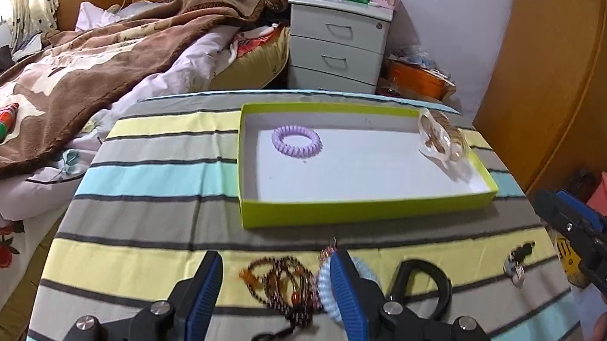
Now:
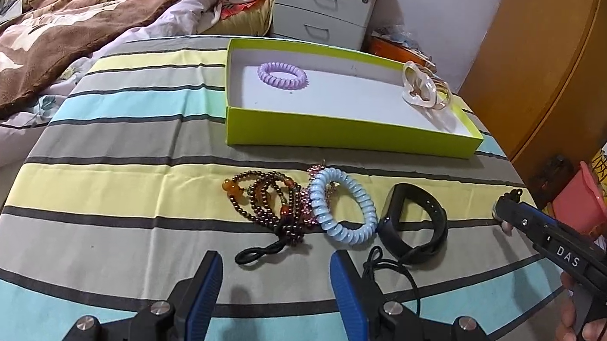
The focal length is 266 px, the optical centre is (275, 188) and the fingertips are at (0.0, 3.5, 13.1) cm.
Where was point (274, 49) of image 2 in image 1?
[287, 111]
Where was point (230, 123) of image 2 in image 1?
[245, 212]
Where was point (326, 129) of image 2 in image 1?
[338, 211]
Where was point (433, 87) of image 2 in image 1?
[448, 140]
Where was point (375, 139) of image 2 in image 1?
[386, 212]
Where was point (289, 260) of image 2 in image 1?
out of view
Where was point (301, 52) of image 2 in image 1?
[313, 111]
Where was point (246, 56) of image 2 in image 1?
[260, 120]
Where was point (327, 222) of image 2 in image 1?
[333, 310]
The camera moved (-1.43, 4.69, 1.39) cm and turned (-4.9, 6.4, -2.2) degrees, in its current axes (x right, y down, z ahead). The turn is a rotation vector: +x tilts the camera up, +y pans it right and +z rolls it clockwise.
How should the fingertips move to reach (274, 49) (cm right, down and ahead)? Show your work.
Same point in image 1: (287, 111)
Lens distortion: too large to triangulate
Depth: about 28.1 cm
Right of the camera: about -0.1 cm
Down from the camera: about -16.4 cm
Offset = (right, down, depth) - fingertips = (-0.1, -16.4, 28.1) - (0.0, 3.5, 13.1) = (-0.1, -19.9, 15.0) cm
Is that point where the fingertips would close? no
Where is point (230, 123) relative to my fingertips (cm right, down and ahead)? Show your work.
Same point in image 1: (245, 212)
Lens distortion: small
Without the rotation = (245, 212) rotated by (4.9, -6.4, 2.2) degrees = (214, 188)
Parallax in y = 188 - 123 = 65 px
Pixels from centre = 188 - 188 = 0 px
Depth = (focal length * move down - pixels from centre * move ahead) / parallax = (266 * 4.69 - 0 * 1.39) / 65 = (1247.54 - 0) / 65 = 1247.54 / 65 = 19.2 cm
Right of the camera: about -3.3 cm
Down from the camera: about -4.9 cm
Offset = (right, down, depth) - fingertips = (-3.3, -4.9, 19.2) - (0.0, 3.5, 13.1) = (-3.3, -8.4, 6.1) cm
Is that point where the fingertips would close? no
